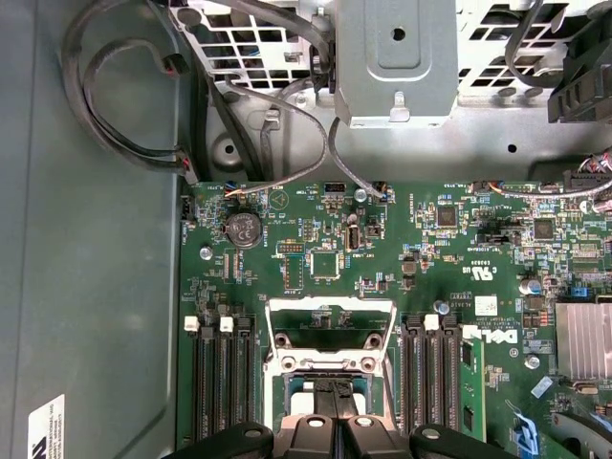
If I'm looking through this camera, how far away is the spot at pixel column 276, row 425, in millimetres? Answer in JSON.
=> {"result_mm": 223}
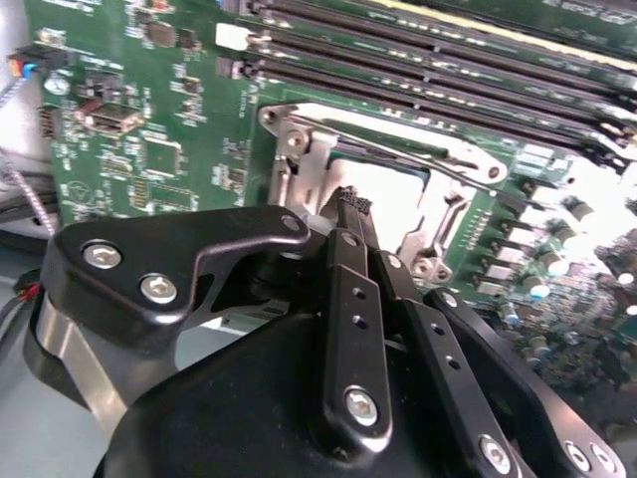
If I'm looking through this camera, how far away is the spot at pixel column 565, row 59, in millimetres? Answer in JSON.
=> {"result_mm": 135}
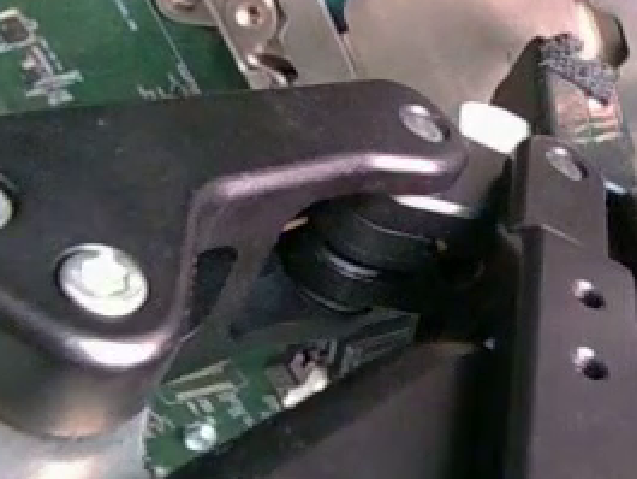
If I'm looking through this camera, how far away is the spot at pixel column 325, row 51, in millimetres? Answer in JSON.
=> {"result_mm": 167}
